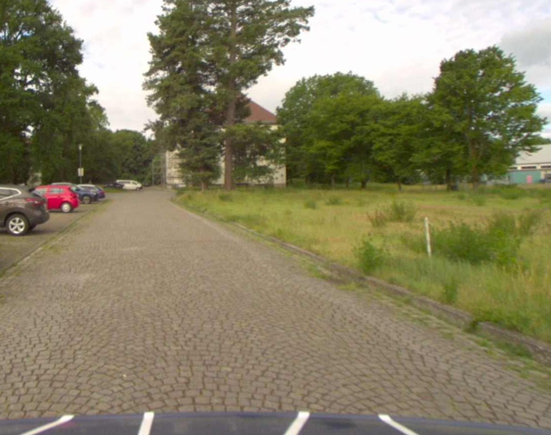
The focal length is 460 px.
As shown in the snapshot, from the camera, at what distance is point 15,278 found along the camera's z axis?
7725 millimetres

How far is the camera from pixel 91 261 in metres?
9.31

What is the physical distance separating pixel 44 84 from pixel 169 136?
23393 mm

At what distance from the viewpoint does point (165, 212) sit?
21.8 m

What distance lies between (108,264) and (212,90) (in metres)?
44.2

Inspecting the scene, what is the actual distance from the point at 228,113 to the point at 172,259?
42480 millimetres

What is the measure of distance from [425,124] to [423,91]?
903 cm

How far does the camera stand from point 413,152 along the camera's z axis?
50.4m

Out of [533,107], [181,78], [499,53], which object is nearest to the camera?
[533,107]

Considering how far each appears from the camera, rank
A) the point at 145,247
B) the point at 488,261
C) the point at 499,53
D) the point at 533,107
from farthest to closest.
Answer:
the point at 499,53 → the point at 533,107 → the point at 145,247 → the point at 488,261

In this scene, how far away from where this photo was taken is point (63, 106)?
48630 mm

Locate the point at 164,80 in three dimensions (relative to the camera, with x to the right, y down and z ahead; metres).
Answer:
(-11.23, -13.88, 44.61)

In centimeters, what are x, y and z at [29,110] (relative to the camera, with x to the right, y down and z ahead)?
(-2642, -1156, 4427)

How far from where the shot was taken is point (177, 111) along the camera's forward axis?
45.3 m

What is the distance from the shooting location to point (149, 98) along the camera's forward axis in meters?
48.9

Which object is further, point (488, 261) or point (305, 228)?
point (305, 228)

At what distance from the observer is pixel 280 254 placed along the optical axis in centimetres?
1106

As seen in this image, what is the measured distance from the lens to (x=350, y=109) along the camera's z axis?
53435 mm

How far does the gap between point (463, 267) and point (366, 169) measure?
46568 millimetres

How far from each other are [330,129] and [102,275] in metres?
47.8

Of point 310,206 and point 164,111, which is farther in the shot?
point 164,111

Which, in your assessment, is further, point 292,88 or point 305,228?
point 292,88

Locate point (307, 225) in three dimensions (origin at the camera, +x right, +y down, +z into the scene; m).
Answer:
(0.85, 0.22, 16.13)
